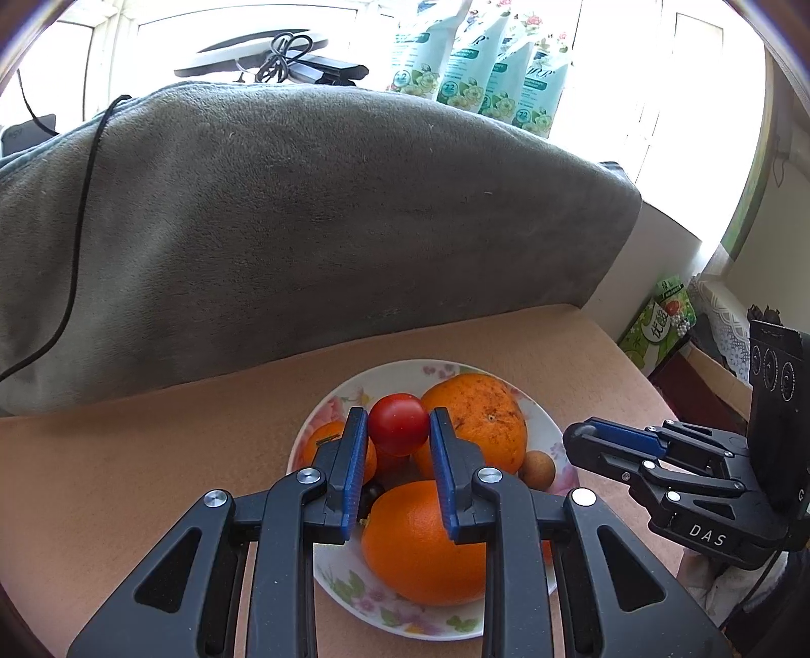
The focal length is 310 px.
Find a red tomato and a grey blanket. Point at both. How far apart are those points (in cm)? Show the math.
Red tomato: at (399, 423), depth ≈ 11.2 cm
Grey blanket: at (304, 228), depth ≈ 14.5 cm
Offset across the image ≈ 9.9 cm
Depth offset = 14.5 - 11.2 = 3.3 cm
Straight-line distance = sqrt(offset across the image^2 + depth offset^2) = sqrt(9.9^2 + 3.3^2) = 10.4 cm
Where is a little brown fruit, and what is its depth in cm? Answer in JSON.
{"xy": [539, 468], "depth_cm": 16.0}
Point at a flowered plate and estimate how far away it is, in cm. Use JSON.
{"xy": [338, 405], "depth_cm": 18.3}
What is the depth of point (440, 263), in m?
0.216
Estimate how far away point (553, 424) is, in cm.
19.3
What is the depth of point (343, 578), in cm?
11.2
